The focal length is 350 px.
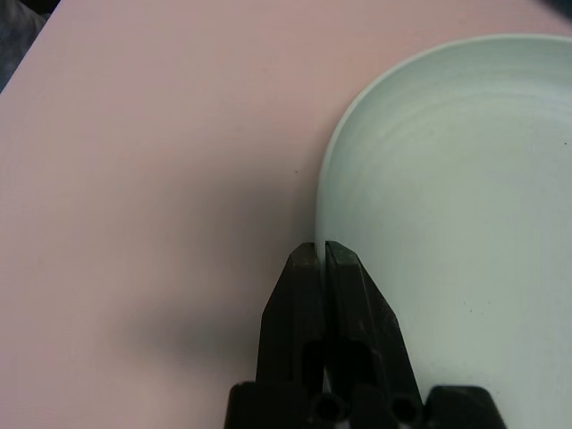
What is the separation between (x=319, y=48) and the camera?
0.168 meters

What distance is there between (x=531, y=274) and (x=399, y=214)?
0.069 m

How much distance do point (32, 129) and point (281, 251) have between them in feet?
0.411

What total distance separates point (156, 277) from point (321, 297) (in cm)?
6.7

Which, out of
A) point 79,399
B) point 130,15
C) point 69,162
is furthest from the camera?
point 130,15

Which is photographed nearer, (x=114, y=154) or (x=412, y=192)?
(x=114, y=154)

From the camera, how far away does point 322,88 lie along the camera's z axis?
0.532 ft

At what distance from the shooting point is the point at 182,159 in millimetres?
152

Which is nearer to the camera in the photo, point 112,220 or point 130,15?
point 112,220

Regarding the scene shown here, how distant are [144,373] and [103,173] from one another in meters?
0.084

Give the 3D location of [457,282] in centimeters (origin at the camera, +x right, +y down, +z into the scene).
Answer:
(8.1, 3.2, 16.8)

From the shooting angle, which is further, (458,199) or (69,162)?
(458,199)

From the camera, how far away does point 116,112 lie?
15.8cm

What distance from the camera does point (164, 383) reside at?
0.128m

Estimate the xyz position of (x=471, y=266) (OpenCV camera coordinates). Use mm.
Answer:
(89, 24, 170)

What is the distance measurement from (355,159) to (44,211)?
143mm

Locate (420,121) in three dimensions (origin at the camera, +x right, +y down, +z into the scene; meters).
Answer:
(0.071, -0.051, 0.188)

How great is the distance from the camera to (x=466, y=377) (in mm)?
158

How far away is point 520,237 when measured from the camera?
0.174m

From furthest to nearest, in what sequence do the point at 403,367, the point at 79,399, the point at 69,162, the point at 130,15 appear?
the point at 130,15
the point at 69,162
the point at 79,399
the point at 403,367

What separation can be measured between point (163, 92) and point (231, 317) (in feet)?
0.348

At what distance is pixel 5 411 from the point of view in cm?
12.5

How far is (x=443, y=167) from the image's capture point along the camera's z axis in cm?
18.3
